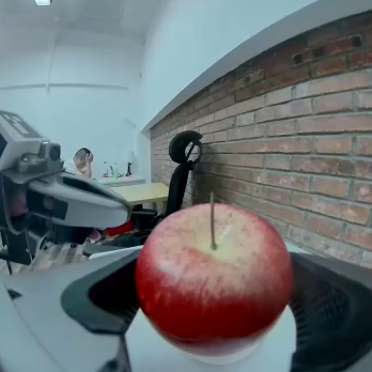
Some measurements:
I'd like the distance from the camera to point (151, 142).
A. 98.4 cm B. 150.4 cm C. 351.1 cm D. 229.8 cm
D
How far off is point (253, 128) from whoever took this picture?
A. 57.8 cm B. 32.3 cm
A
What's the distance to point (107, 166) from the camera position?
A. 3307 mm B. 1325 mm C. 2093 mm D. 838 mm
C
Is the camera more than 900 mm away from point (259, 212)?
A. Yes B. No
B
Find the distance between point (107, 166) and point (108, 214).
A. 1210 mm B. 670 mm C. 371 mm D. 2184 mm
D
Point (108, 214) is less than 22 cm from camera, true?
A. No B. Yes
B
